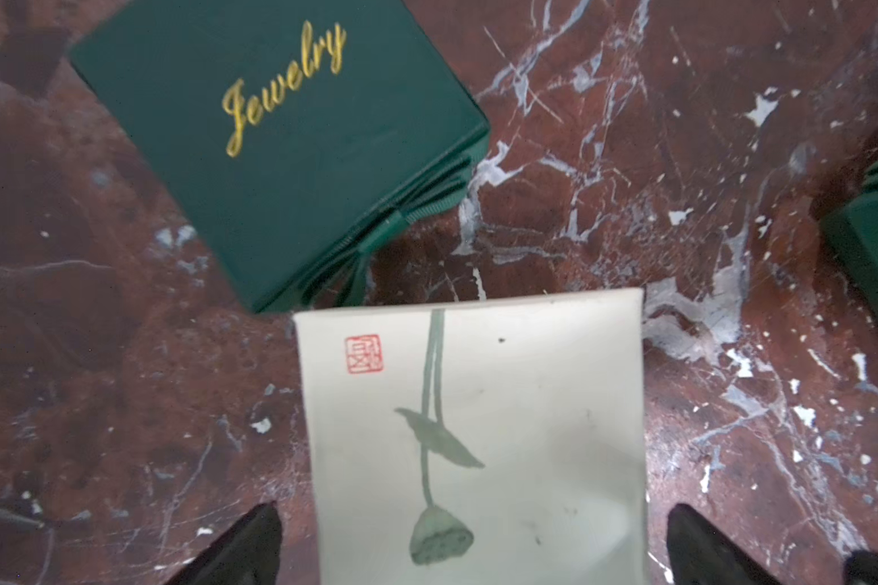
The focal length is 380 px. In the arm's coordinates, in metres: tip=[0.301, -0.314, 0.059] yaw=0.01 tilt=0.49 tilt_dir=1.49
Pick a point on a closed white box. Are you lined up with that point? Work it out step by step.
Closed white box: pixel (525, 444)
Where the gripper would land: (477, 522)
Offset right in the picture ≈ 0.013 m
Offset up in the picture ≈ 0.019 m
Picture right, in the arm's axes = (cos(yaw), sin(yaw)) = (cos(0.01), sin(0.01)) = (1.000, 0.010)
Picture up, in the arm's axes = (-sin(yaw), cos(yaw)) = (-0.010, 1.000)
Move = offset right × picture right + offset up × picture up = 0.013 × (1.000, 0.010) + 0.019 × (-0.010, 1.000) = (0.013, 0.019) m
New position = tip + move = (0.301, -0.314) + (0.013, 0.019) = (0.314, -0.295) m
Length of the move = √(0.013² + 0.019²) = 0.023 m
Lined up (within 0.02 m)? 0.023 ≥ 0.02, so no
